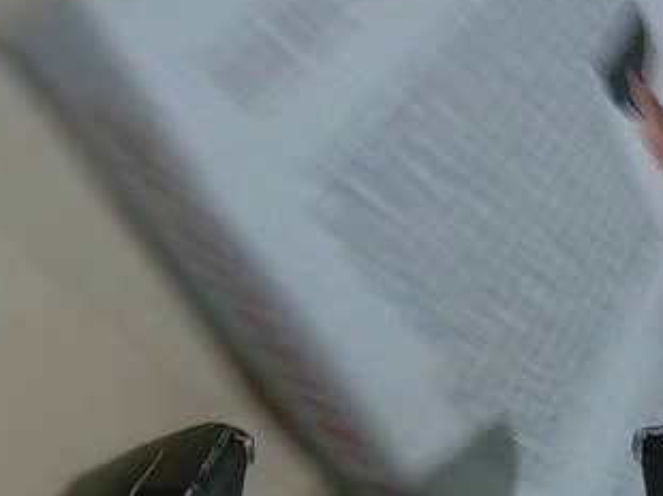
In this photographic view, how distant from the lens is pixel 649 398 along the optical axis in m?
0.150

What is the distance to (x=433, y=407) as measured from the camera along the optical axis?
0.116m

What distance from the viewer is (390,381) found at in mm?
112

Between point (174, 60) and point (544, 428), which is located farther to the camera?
point (544, 428)

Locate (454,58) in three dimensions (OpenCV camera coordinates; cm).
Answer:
(1.8, -2.8, 13.2)

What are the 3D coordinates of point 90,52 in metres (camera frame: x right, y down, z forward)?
(-0.026, -0.021, 0.099)

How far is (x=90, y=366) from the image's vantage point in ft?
0.325

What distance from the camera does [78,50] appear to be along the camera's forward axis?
99 millimetres

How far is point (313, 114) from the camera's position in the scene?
4.35 inches

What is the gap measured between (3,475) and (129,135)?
0.039 meters

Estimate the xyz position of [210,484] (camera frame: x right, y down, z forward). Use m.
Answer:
(-0.013, 0.025, 0.090)

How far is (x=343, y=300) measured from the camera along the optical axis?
109mm

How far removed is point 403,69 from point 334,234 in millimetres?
28

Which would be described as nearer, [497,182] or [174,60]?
[174,60]

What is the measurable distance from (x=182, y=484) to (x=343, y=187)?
0.044m

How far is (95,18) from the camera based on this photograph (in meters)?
0.098

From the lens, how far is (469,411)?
0.120 m

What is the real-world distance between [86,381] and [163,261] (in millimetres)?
17

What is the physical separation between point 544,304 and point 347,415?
1.63 inches
